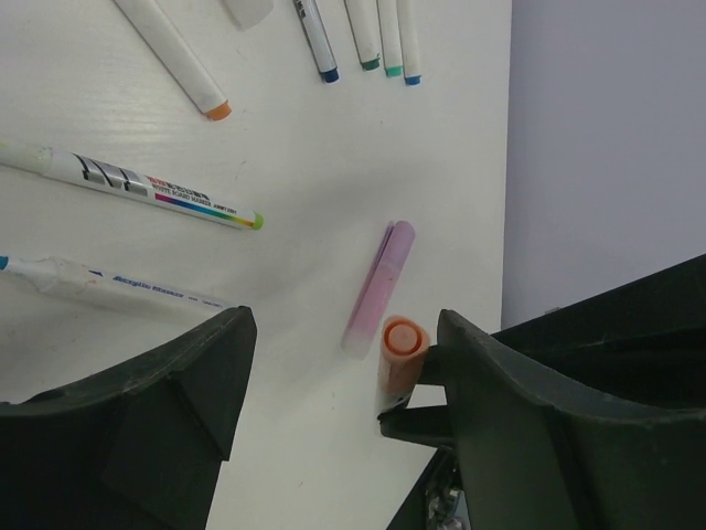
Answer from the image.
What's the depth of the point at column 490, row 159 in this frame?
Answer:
around 59.0 cm
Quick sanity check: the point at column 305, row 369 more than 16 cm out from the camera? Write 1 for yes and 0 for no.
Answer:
1
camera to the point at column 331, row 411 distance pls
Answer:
around 31.4 cm
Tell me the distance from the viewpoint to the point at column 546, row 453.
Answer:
around 6.1 cm
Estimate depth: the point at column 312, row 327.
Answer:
around 28.4 cm
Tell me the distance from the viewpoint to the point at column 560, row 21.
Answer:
around 62.3 cm
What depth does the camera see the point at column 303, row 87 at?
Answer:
around 25.3 cm
